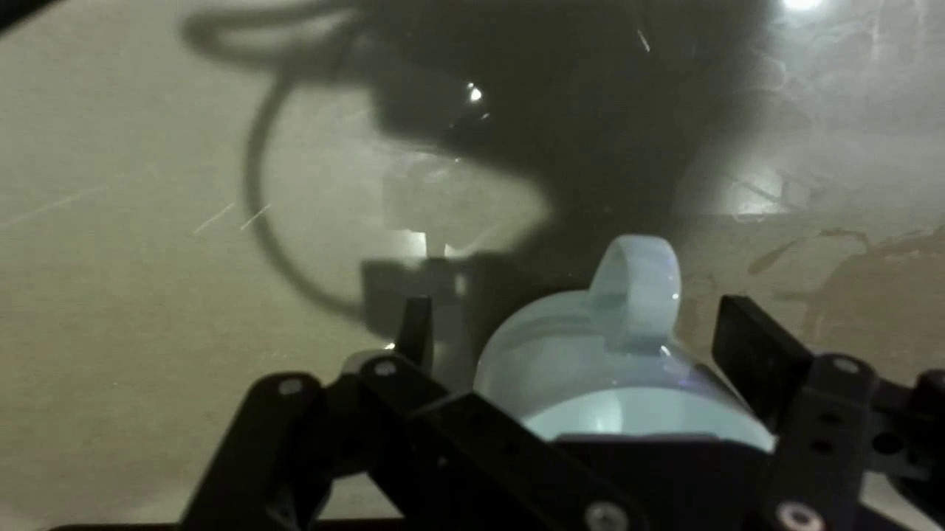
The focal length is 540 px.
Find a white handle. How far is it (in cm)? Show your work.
Position in the image: (635, 290)
Endpoints: (634, 235), (634, 352)
Span in pixels = 352 - 235 = 117 px
True span ≈ 3.1 cm
Distance = focal length * true span / span in pixels = 540 * 3.1 / 117 = 14.3 cm
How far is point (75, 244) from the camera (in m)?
0.190
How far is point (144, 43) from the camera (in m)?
0.167
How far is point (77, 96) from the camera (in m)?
0.172
